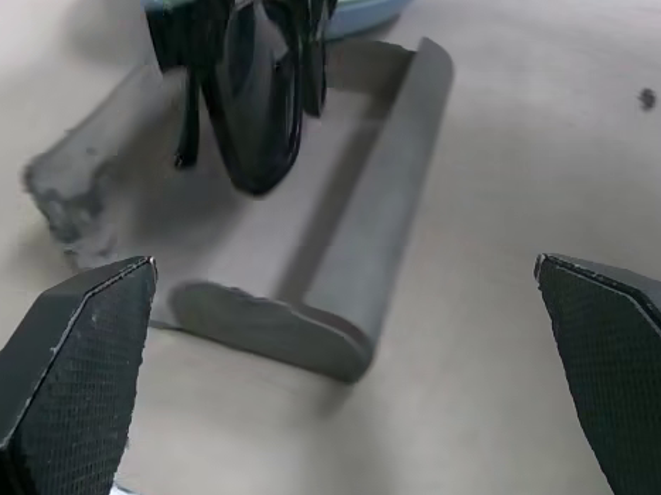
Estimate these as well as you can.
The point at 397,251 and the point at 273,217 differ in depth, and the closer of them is the point at 397,251.
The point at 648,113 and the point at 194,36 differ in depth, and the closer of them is the point at 194,36.
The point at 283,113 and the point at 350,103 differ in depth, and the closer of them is the point at 283,113.
